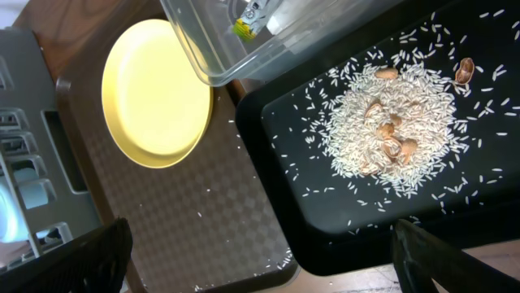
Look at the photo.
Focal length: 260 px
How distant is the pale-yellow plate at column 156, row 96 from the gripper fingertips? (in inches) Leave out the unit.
12.1
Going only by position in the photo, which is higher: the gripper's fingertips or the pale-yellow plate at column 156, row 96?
the pale-yellow plate at column 156, row 96
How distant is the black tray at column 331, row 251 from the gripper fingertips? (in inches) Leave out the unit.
8.1
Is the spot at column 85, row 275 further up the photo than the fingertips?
no
